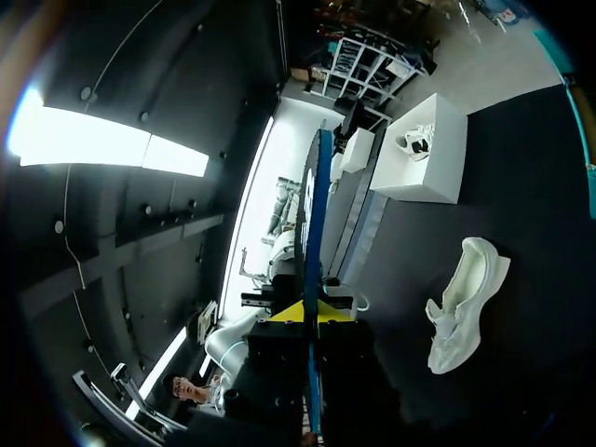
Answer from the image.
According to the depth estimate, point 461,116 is 39 centimeters from the camera.
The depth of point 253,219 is 476 centimeters.
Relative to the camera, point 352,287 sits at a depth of 101 centimeters.
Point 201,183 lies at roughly 372 centimeters from the camera.
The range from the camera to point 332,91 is 400 centimeters.
